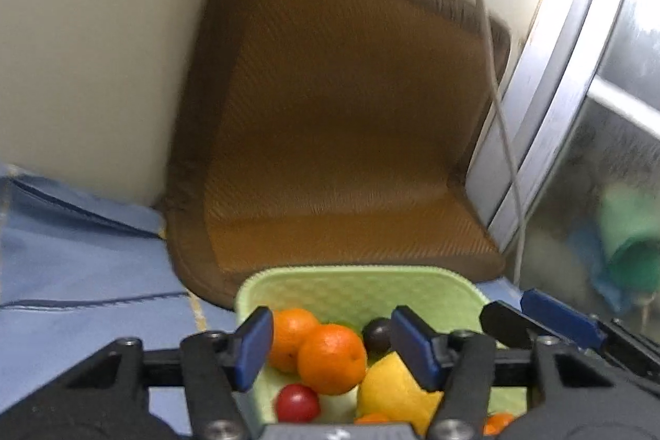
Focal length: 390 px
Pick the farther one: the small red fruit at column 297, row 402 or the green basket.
The green basket.
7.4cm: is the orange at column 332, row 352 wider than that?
No.
